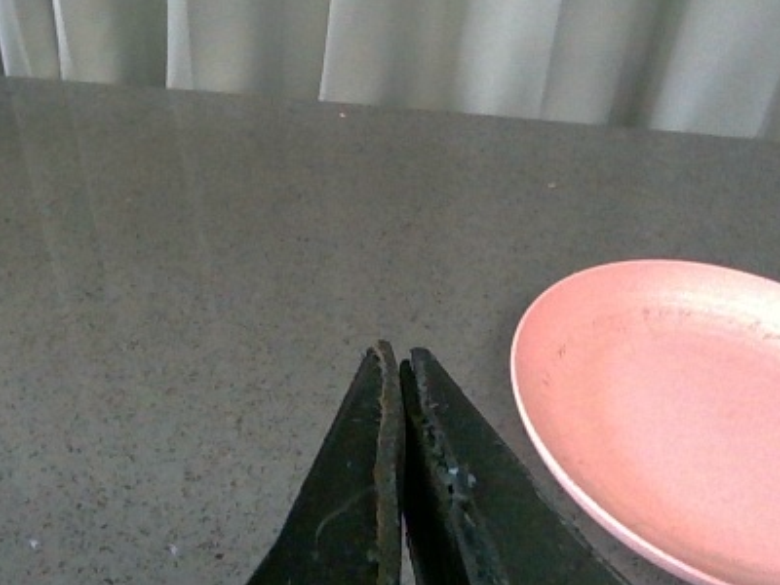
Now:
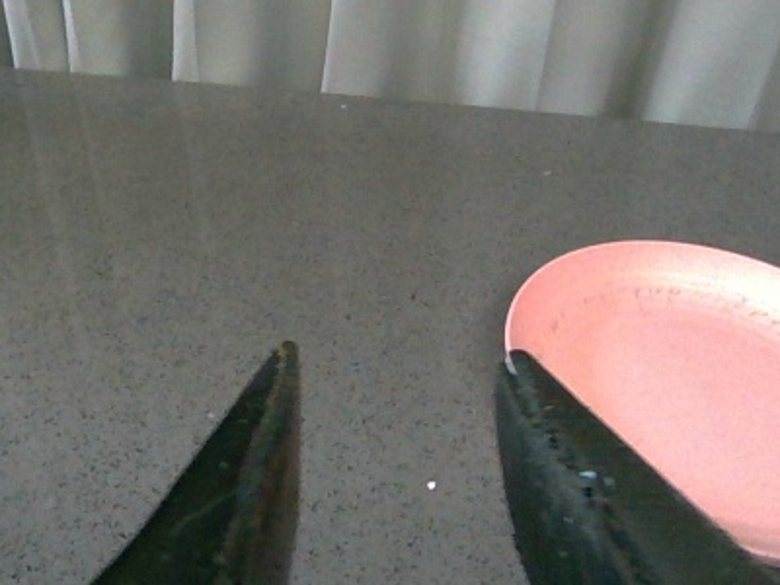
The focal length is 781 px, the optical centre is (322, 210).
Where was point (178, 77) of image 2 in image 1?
[172, 84]
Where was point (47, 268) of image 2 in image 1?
[35, 288]
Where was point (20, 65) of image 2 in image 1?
[10, 72]
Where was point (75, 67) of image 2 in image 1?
[66, 74]
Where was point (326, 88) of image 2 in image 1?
[324, 96]
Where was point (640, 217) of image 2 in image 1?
[648, 232]
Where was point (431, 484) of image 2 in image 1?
hidden
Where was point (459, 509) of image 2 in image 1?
hidden
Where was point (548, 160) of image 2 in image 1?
[553, 172]
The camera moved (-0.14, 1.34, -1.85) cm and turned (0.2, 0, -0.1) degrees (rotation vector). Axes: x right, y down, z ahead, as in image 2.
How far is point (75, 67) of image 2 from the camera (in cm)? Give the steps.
Match in image 1: (66, 74)
Lens distortion: small
Without the rotation = (66, 74) rotated by (-0.2, 0, 0.1) degrees = (66, 76)
Shift in x = 66 - 75 = -9 px, too small to triangulate
Depth ~ 80.0 cm
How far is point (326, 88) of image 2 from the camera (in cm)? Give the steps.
Match in image 1: (324, 96)
Lens distortion: small
Without the rotation = (324, 96) rotated by (-0.2, 0, 0.1) degrees = (324, 99)
Shift in y = 99 - 88 = 11 px
Pixels from centre = 99 - 210 = -111 px
Depth = (focal length * move down - pixels from centre * move ahead) / shift = (781 * 1.34 - (-111) * (-1.85)) / 11 = (1046.54 - 205.35) / 11 = 841.19 / 11 = 76.5 cm
